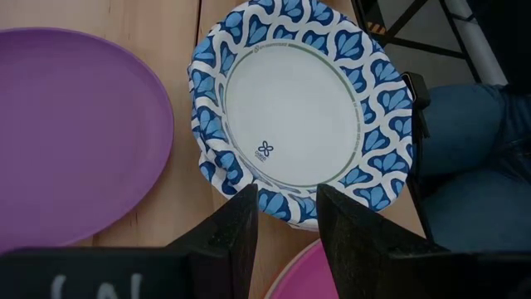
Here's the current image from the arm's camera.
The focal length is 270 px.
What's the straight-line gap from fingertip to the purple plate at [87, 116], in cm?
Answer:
About 23.1 centimetres
